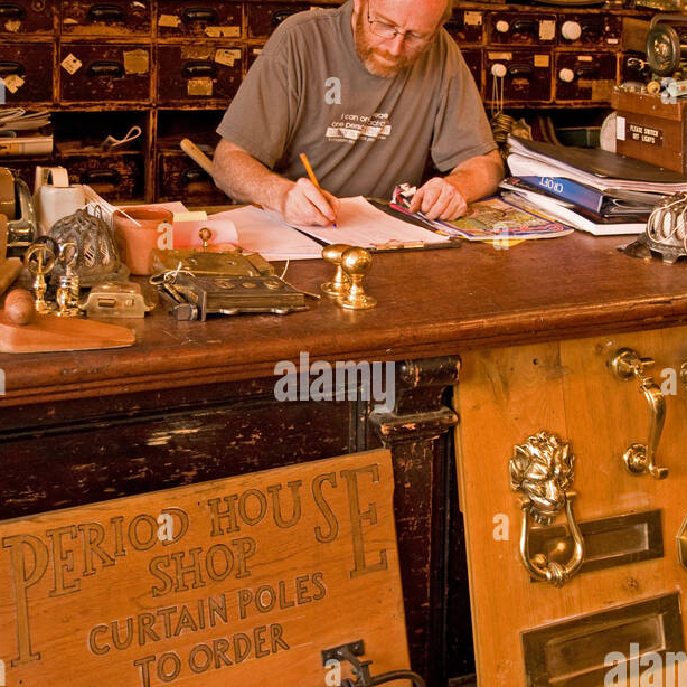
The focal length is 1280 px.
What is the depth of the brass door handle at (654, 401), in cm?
201.8
